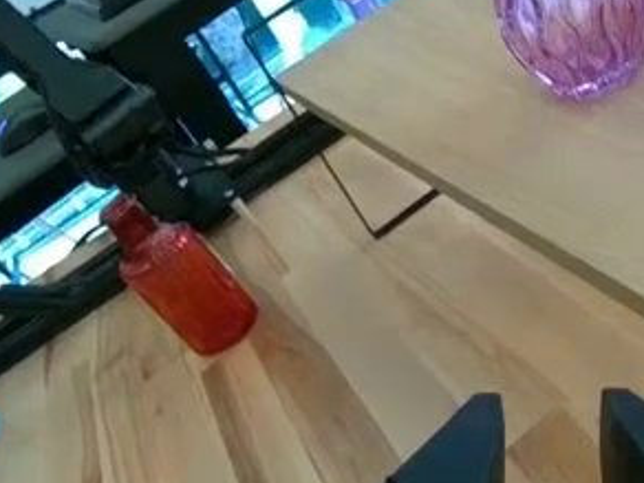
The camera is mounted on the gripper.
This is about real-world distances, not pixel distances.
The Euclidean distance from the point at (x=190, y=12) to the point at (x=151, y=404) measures 26.9in.
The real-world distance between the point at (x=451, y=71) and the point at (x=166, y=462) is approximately 12.6in.
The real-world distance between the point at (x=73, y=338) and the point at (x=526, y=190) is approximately 23.0in.
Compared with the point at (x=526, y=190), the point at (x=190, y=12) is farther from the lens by 33.0in.
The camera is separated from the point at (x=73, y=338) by 29.0in.
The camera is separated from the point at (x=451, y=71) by 14.4in.
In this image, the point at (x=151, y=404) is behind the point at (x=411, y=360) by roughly 5.0in.
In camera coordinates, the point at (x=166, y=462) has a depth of 19.8in.
